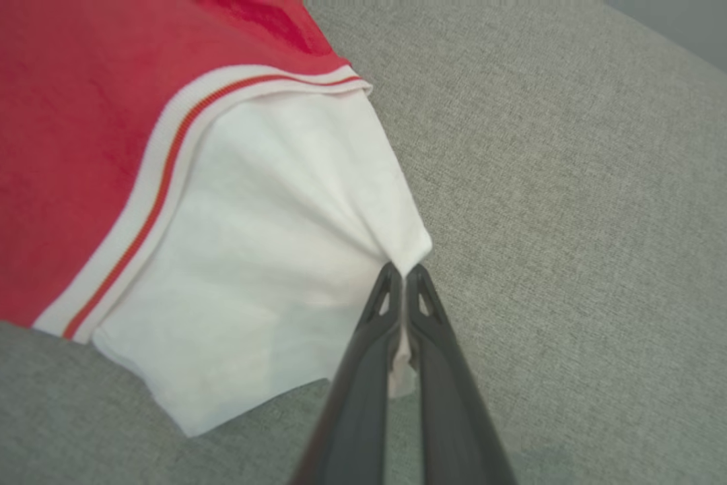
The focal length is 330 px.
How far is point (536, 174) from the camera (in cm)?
15.5
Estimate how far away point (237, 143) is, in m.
0.116
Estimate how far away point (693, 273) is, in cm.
15.7
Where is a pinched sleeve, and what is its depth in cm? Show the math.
Location: (264, 269)
Opposite edges: (156, 402), (376, 115)
Size in pixels = √((376 − 156)² + (402 − 115)²) = 362 px
Actual size ≈ 13.4 cm
Distance from the camera = focal length × actual size ÷ size in pixels = 330 × 13.4 ÷ 362 = 12.2 cm
